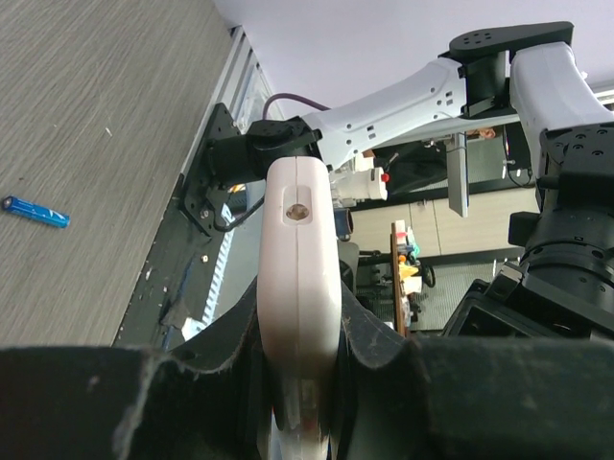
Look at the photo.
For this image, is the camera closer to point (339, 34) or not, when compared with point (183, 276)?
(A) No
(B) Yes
A
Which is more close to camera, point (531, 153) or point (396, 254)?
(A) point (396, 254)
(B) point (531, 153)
B
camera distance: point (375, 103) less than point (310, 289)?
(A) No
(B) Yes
A
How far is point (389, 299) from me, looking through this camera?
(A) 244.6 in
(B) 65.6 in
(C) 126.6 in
C
